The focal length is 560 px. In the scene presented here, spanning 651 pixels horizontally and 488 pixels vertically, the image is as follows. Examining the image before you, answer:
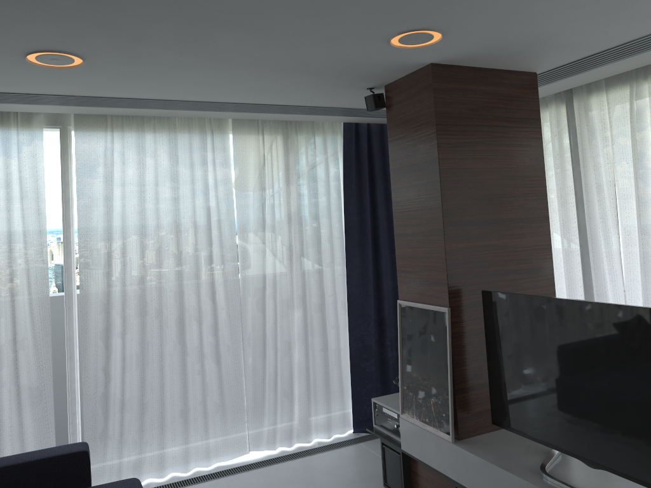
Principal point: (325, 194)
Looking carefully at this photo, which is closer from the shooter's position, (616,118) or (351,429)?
(616,118)

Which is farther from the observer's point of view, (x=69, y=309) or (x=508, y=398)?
(x=69, y=309)

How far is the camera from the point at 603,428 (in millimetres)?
2357

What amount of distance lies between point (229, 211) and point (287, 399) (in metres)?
1.53

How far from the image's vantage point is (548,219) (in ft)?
11.1

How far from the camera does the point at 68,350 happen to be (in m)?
3.85

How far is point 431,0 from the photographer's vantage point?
2.25m

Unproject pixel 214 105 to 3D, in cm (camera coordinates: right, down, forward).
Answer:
(-75, -60, 378)

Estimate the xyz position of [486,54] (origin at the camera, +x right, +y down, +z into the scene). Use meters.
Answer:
(0.86, -0.75, 3.02)

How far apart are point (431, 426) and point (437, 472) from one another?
234mm

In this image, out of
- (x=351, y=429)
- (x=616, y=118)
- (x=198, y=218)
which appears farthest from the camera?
(x=351, y=429)

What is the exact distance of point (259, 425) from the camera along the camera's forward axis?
423 cm

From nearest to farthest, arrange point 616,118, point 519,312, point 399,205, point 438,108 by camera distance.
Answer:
point 519,312
point 438,108
point 399,205
point 616,118

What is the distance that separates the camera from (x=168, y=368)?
4011 mm

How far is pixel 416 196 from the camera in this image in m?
3.28

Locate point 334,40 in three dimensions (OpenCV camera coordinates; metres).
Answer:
(0.04, -0.72, 2.65)

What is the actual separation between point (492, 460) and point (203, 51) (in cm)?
241

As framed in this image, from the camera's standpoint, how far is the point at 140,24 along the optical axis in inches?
91.0

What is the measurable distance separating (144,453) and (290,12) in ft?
10.4

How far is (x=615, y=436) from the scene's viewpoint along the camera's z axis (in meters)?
2.31

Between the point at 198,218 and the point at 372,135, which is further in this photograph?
the point at 372,135

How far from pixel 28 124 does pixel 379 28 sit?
258cm

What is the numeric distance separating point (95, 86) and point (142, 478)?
2.65m
